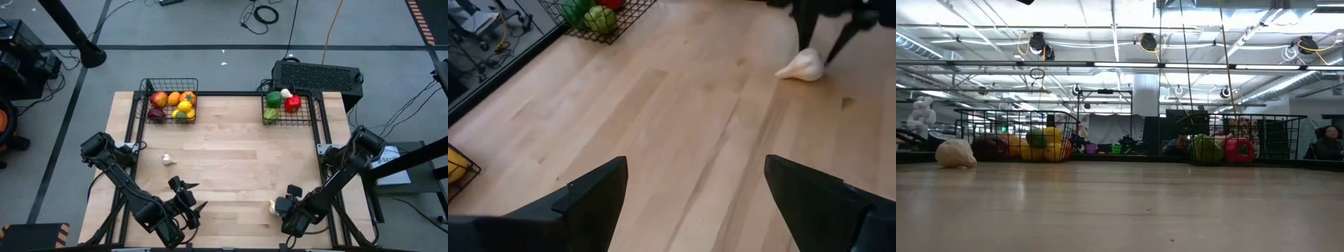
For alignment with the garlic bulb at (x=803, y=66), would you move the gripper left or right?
right
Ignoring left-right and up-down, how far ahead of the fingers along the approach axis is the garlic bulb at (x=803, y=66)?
roughly 253 millimetres
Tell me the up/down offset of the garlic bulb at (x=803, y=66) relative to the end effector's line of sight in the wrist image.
up 28 millimetres
